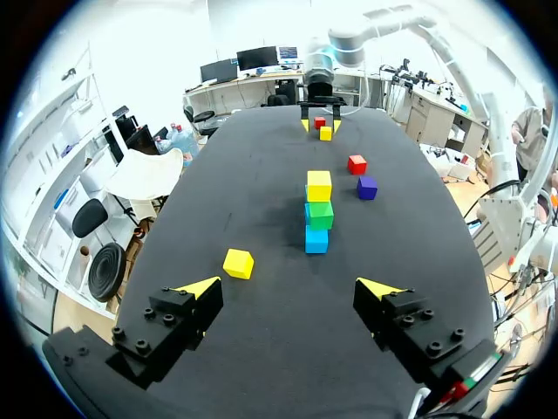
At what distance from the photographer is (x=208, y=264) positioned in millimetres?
263

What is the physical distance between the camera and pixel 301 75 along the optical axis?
1836 millimetres

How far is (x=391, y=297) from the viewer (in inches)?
2.64

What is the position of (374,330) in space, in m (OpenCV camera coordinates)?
(0.043, 0.057, 0.069)

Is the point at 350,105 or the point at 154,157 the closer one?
the point at 154,157

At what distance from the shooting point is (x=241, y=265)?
0.748 ft

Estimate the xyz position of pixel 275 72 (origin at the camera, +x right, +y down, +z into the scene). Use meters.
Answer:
(-0.173, -1.978, 2.012)

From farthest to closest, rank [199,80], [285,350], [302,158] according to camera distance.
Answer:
[199,80], [302,158], [285,350]

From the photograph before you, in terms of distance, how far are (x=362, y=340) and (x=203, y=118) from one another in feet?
8.217

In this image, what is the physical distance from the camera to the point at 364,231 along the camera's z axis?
280mm

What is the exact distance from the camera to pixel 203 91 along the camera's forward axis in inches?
78.91

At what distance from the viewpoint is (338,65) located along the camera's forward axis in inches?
75.74

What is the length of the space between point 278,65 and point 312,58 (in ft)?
8.222

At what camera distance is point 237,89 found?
2504 mm

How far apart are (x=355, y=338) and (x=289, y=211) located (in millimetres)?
226

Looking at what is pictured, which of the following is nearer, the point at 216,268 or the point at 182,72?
the point at 216,268

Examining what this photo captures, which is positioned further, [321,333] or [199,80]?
[199,80]

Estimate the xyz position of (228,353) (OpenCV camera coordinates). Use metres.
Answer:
(-0.074, 0.179, 0.175)

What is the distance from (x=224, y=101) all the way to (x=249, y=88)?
52.8cm

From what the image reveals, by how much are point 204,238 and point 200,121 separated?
226.4 cm

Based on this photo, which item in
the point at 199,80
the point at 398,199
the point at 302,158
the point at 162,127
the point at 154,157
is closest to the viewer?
the point at 398,199

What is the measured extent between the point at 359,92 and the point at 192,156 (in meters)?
2.459

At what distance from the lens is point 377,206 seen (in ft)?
1.020
